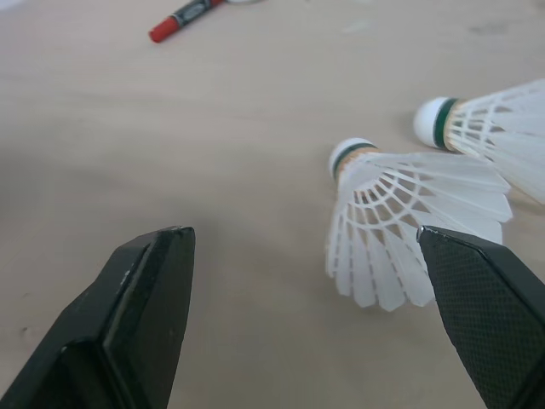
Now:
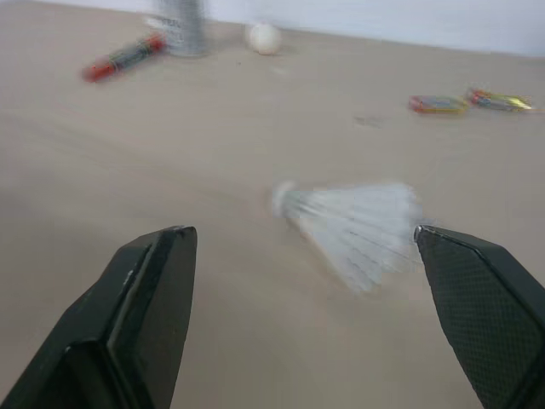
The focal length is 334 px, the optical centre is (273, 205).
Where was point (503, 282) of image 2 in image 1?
on the gripper
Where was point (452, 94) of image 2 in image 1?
out of view
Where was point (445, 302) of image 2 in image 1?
on the gripper
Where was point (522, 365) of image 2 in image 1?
on the gripper
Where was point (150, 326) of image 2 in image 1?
on the gripper
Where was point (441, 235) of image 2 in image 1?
on the gripper
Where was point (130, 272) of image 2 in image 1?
on the gripper
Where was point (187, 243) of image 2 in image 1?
on the gripper
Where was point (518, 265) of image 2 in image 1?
on the gripper
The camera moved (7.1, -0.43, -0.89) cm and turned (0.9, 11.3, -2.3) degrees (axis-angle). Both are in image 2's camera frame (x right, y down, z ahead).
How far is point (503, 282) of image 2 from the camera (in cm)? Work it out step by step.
Same point in image 1: it moves with the camera, so can't triangulate
Depth by eye ≈ 6.5 cm
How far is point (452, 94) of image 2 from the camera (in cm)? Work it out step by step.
Same point in image 1: out of view, so can't triangulate
Depth by eye ≈ 36.9 cm
